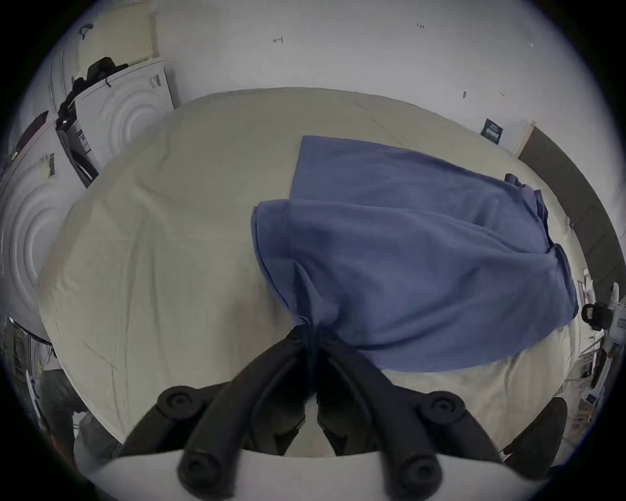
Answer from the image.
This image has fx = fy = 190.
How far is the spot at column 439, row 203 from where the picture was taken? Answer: Roughly 0.194 m
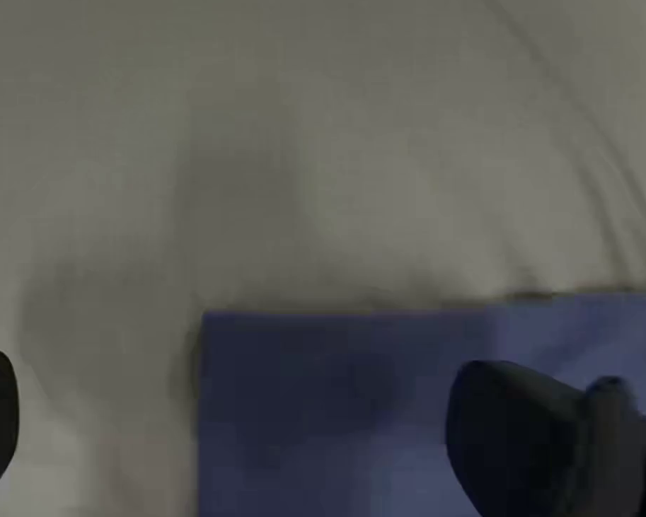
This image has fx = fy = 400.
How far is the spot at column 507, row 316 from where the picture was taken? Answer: Roughly 0.143 m
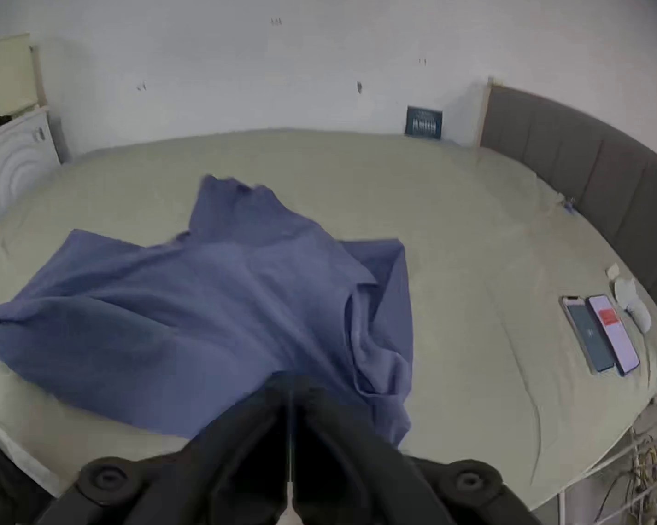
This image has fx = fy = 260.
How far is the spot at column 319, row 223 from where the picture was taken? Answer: Roughly 0.412 m
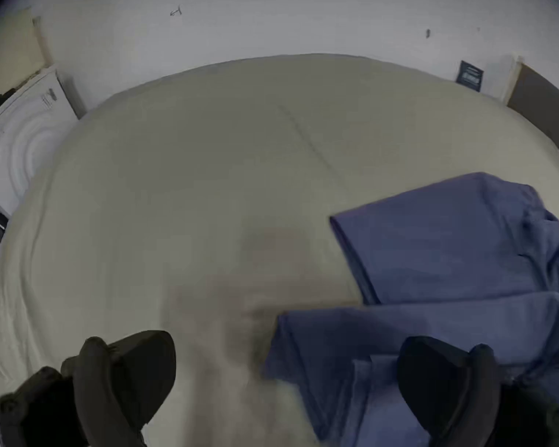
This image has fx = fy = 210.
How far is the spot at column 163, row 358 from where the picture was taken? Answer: Roughly 0.063 m
